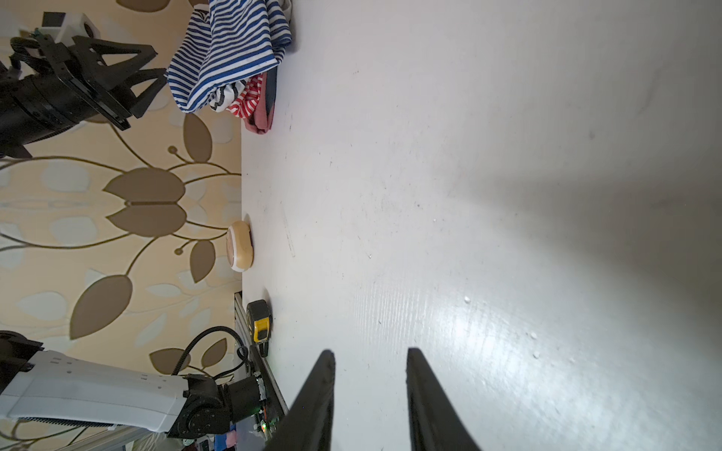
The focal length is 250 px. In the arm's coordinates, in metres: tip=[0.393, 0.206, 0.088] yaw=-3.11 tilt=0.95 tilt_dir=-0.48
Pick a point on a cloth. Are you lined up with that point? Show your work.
Cloth: at (244, 105)
Going straight down, the gripper lands at: (473, 312)
Error right in the picture: about -0.336 m
Error up in the picture: about 0.195 m
Picture right, in the arm's axes = (cos(yaw), sin(yaw)) = (cos(-3.11), sin(-3.11)) = (-1.000, -0.032)
Picture up, in the arm's axes = (-sin(yaw), cos(yaw)) = (0.032, -1.000)
Move = error right * picture right + error up * picture up = -0.336 * (-1.000, -0.032) + 0.195 * (0.032, -1.000) = (0.342, -0.184) m
Goal = tip + move = (0.393, 0.206) + (0.342, -0.184) = (0.735, 0.022) m
Distance to move = sqrt(0.342^2 + (-0.184)^2) = 0.388 m
Lined up (within 0.02 m)? 0.388 >= 0.02, so no
